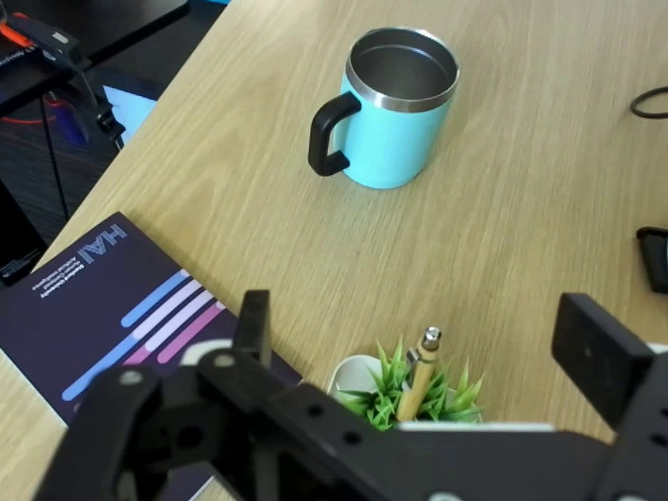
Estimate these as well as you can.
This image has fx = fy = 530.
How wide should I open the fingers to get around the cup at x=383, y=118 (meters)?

0.086 meters

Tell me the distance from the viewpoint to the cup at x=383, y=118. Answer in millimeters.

405 millimeters

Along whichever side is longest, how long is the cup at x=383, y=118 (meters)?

0.135 meters

